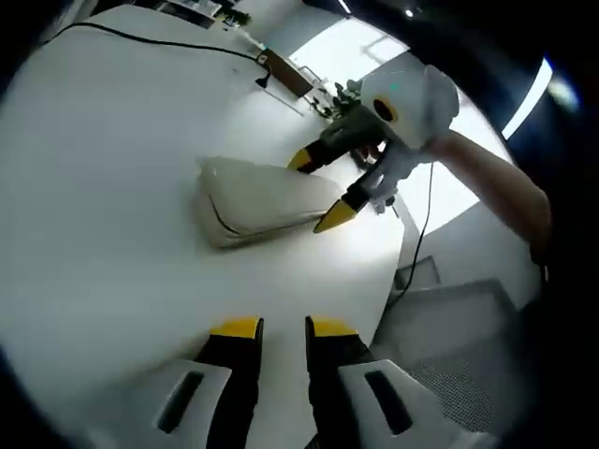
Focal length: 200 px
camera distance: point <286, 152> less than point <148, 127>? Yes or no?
no

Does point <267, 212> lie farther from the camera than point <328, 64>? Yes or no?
no

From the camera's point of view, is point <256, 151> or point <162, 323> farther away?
point <256, 151>

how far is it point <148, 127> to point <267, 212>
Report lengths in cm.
12.9cm

